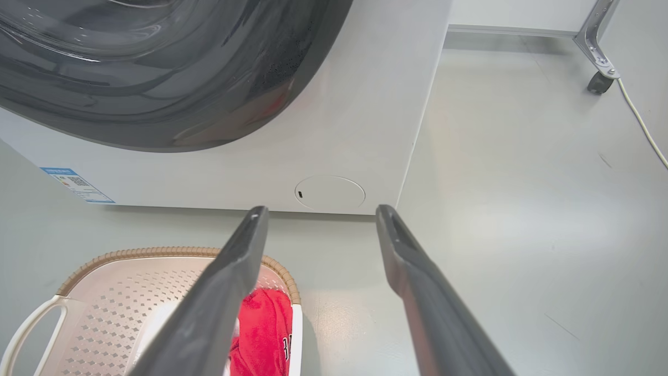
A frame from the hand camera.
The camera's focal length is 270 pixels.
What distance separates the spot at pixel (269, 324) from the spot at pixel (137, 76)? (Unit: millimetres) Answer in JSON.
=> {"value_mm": 312}
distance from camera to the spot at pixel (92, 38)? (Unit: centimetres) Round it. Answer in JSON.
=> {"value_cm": 28}
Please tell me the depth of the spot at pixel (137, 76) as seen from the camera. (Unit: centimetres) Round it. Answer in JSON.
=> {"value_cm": 29}
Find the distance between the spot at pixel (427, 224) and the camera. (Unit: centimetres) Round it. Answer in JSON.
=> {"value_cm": 53}
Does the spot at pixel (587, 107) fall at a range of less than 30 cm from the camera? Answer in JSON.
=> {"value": false}
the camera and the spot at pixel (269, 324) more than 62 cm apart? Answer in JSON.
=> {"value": false}
